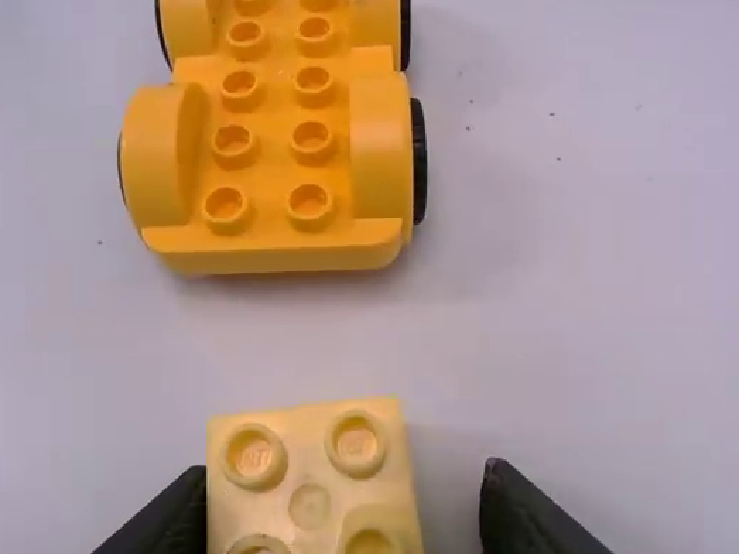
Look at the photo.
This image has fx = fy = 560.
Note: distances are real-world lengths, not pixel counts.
The estimated distance from pixel x=242, y=553 to pixel x=565, y=37 is 150 mm.
The estimated distance from pixel x=123, y=397 to pixel x=437, y=194 is 83 mm.
The estimated distance from pixel x=376, y=460 to pixel x=506, y=506 is 21 mm.
The camera sees pixel x=437, y=194 at a depth of 133 mm.
Along the camera's viewing axis, pixel x=242, y=553 is 80 mm out.
Judging by eye, pixel x=123, y=397 is 112 mm from the camera.
